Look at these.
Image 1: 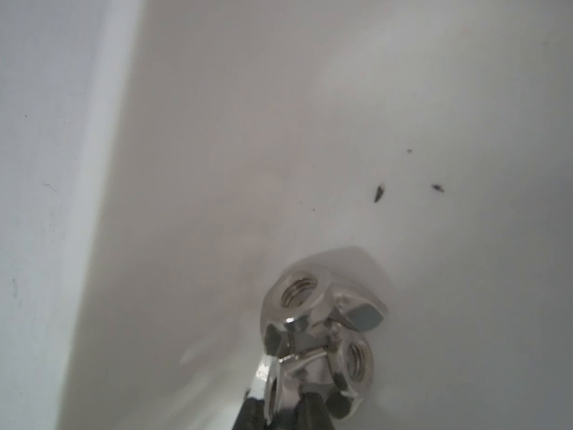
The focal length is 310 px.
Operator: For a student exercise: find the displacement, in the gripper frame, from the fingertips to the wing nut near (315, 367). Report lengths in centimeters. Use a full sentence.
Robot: Measured from the fingertips in the gripper frame, the wing nut near (315, 367) lies 1.6cm to the right, 0.8cm up and 0.6cm forward.
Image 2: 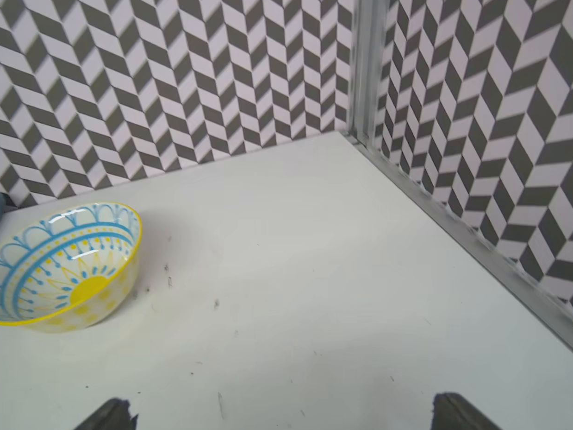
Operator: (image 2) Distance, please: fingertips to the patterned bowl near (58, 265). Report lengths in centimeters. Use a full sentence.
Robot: From the fingertips, the distance to the patterned bowl near (58, 265) comes to 26.2cm.
